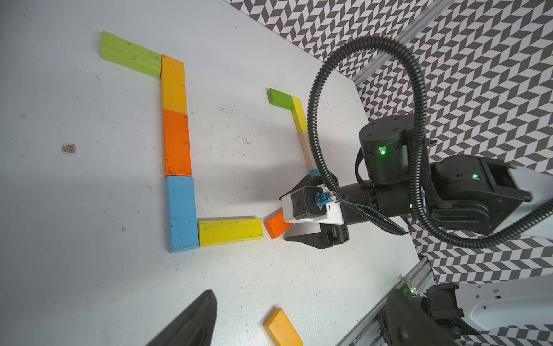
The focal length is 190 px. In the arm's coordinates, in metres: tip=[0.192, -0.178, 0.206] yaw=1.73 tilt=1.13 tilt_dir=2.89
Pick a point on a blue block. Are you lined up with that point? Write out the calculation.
Blue block: at (183, 228)
Going straight down, the gripper lands at: (187, 297)
Gap right in the picture: about -0.024 m
Gap up in the picture: about 0.066 m
Picture right, in the arm's axes = (cos(yaw), sin(yaw)) = (cos(1.73), sin(1.73)) = (-0.159, 0.987)
Picture up, in the arm's axes = (-sin(yaw), cos(yaw)) = (-0.987, -0.159)
Move = gap right * picture right + gap up * picture up = -0.024 * (-0.159, 0.987) + 0.066 * (-0.987, -0.159) = (-0.061, -0.034) m
Target = tip + move = (0.192, -0.178) + (-0.061, -0.034) = (0.131, -0.212) m
Distance to move = sqrt((-0.061)^2 + (-0.034)^2) = 0.070 m
Lined up (within 0.02 m)? 0.070 >= 0.02, so no
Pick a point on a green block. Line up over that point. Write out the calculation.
Green block: at (121, 52)
Going straight down, the gripper lands at: (187, 297)
Gap right in the picture: about -0.146 m
Gap up in the picture: about 0.256 m
Picture right, in the arm's axes = (cos(yaw), sin(yaw)) = (cos(1.73), sin(1.73)) = (-0.159, 0.987)
Picture up, in the arm's axes = (-sin(yaw), cos(yaw)) = (-0.987, -0.159)
Move = gap right * picture right + gap up * picture up = -0.146 * (-0.159, 0.987) + 0.256 * (-0.987, -0.159) = (-0.229, -0.185) m
Target = tip + move = (0.192, -0.178) + (-0.229, -0.185) = (-0.037, -0.363) m
Distance to move = sqrt((-0.229)^2 + (-0.185)^2) = 0.294 m
Lined up before moving (within 0.02 m)? 0.294 >= 0.02, so no
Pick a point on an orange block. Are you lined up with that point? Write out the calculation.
Orange block: at (175, 119)
Going straight down, the gripper lands at: (187, 297)
Gap right in the picture: about -0.068 m
Gap up in the picture: about 0.198 m
Picture right, in the arm's axes = (cos(yaw), sin(yaw)) = (cos(1.73), sin(1.73)) = (-0.159, 0.987)
Picture up, in the arm's axes = (-sin(yaw), cos(yaw)) = (-0.987, -0.159)
Move = gap right * picture right + gap up * picture up = -0.068 * (-0.159, 0.987) + 0.198 * (-0.987, -0.159) = (-0.185, -0.099) m
Target = tip + move = (0.192, -0.178) + (-0.185, -0.099) = (0.007, -0.277) m
Distance to move = sqrt((-0.185)^2 + (-0.099)^2) = 0.210 m
Lined up (within 0.02 m)? 0.210 >= 0.02, so no
